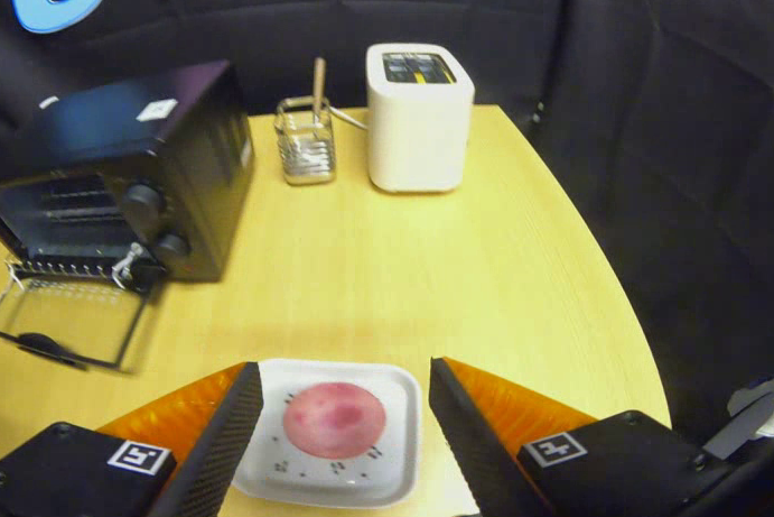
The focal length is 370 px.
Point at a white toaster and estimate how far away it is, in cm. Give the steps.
Location: (418, 118)
Edge pixels: (366, 118), (471, 119)
Size in pixels = √((471 - 366)² + (119 - 118)²) = 105 px
Physical size ≈ 11.9 cm
Distance = focal length · physical size / size in pixels = 370 · 11.9 / 105 = 41.9 cm
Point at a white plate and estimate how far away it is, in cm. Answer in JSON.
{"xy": [393, 471], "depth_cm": 21.5}
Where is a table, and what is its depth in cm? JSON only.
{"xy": [360, 269], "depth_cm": 38.5}
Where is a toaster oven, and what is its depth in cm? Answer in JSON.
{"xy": [113, 179], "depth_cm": 26.5}
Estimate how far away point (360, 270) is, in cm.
38.4
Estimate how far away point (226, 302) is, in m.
0.36
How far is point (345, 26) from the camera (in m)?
0.67
